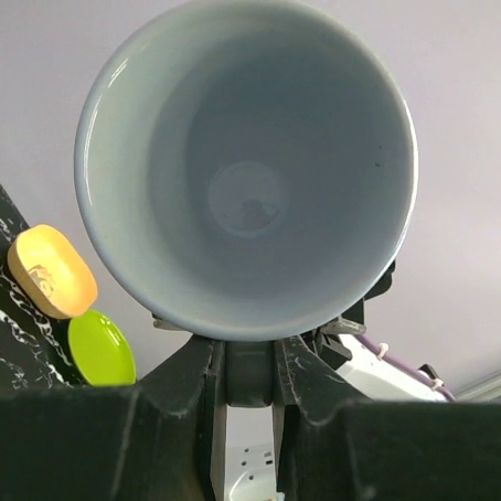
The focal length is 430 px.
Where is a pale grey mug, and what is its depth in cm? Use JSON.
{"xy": [247, 153], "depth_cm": 14.0}
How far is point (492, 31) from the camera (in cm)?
66.1
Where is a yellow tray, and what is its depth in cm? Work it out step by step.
Location: (46, 265)
Edges: (21, 233), (82, 313)
Size in pixels = sqrt((82 - 21)^2 + (313 - 233)^2) = 101 px
Real size ≈ 14.3 cm
Depth = focal length * real size / size in pixels = 430 * 14.3 / 101 = 60.9 cm
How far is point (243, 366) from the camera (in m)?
0.121
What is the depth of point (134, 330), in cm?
79.3
